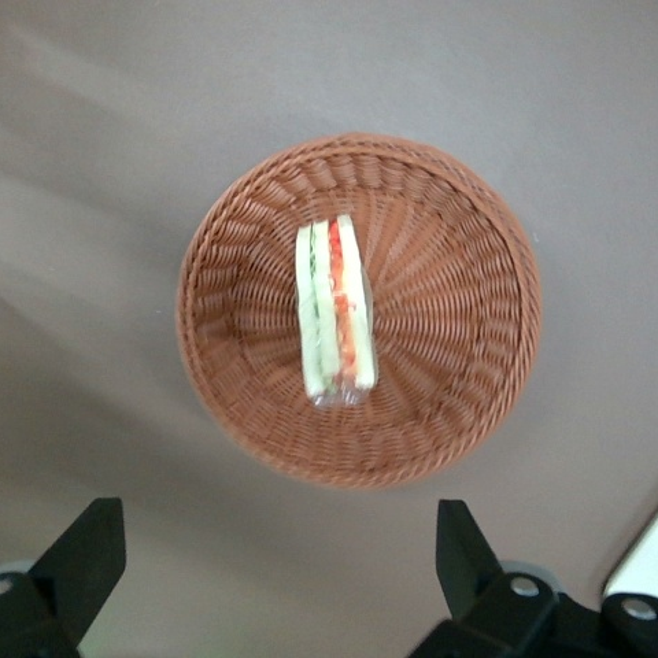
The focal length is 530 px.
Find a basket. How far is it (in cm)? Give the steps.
Pixel: (447, 254)
Endpoints: (178, 311), (539, 311)
Size in the image = 539 - 178 = 361 px
Real size ≈ 28.8 cm
Distance = focal length * real size / size in the image = 530 * 28.8 / 361 = 42.3 cm
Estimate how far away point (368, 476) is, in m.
0.466
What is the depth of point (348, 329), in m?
0.377
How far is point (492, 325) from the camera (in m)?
0.452
